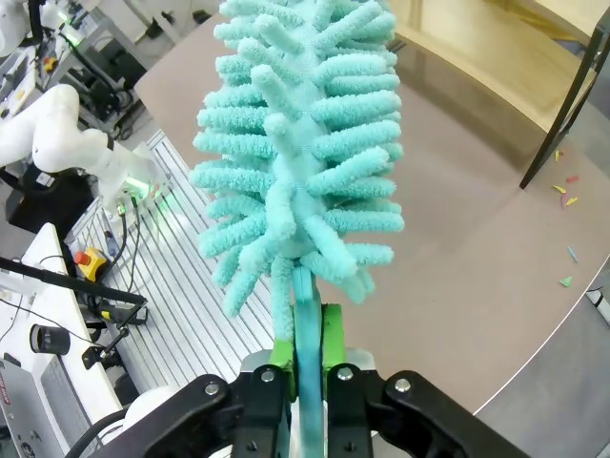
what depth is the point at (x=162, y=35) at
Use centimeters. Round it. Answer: 249 centimeters
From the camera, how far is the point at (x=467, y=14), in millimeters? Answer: 457 millimeters
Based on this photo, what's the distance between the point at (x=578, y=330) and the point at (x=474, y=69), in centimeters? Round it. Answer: 125 centimeters
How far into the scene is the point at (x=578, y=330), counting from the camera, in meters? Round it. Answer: 1.06 meters
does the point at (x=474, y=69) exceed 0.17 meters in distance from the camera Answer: yes
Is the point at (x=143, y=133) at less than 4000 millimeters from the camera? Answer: yes
